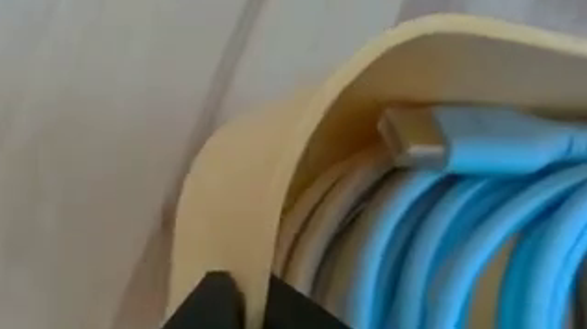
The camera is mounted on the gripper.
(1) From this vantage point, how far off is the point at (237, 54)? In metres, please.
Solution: 0.169 metres or so.
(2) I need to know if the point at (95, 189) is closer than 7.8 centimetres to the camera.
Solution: Nope
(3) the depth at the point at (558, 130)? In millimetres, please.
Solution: The point at (558, 130) sits about 149 millimetres away.
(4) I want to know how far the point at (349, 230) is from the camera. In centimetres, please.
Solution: 14.1 centimetres from the camera.
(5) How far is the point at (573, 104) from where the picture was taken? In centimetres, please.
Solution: I'd estimate 15.0 centimetres.
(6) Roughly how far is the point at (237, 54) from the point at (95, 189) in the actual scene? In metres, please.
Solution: Roughly 0.055 metres in a straight line.
